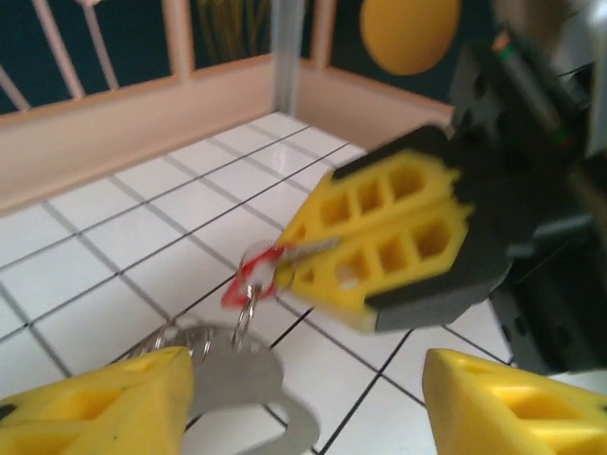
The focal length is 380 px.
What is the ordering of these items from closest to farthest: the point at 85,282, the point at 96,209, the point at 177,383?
the point at 177,383, the point at 85,282, the point at 96,209

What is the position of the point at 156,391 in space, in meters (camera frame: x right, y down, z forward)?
(-0.028, 0.032, 0.073)

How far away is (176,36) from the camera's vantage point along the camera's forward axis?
62.4 centimetres

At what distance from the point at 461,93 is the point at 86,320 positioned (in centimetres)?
40.9

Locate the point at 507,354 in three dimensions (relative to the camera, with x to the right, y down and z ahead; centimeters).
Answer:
(22.4, 13.5, 40.3)

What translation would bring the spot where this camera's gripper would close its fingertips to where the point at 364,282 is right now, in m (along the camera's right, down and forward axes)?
(0.017, -0.019, 0.016)

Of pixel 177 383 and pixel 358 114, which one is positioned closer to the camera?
pixel 177 383

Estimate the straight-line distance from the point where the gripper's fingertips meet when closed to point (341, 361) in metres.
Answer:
0.31

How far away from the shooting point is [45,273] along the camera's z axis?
0.43 metres

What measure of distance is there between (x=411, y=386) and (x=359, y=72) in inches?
23.70

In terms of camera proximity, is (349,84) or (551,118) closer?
(551,118)

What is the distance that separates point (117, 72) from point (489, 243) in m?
0.64

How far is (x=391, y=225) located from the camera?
11.2cm

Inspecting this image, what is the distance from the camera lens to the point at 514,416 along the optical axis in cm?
6.2

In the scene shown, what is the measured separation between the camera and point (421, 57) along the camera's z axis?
65.9 centimetres

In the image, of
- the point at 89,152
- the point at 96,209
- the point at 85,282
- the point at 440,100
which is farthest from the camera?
the point at 440,100

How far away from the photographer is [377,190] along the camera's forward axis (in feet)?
0.39

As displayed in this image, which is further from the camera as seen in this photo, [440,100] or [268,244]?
[440,100]

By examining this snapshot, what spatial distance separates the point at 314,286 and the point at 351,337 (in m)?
0.31

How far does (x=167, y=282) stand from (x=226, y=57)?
48.7 cm

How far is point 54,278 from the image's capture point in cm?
43.0

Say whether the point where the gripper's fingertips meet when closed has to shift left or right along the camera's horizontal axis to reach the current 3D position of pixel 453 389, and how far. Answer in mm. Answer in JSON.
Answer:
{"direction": "right", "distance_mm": 30}

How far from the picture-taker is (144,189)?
22.65 inches

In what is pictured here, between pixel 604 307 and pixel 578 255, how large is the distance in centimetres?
1.5

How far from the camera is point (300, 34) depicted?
0.79 meters

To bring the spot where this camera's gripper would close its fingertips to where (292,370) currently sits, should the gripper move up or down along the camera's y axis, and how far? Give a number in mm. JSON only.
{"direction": "down", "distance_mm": 104}

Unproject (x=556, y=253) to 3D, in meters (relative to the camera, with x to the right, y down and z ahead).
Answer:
(0.071, 0.007, 0.103)
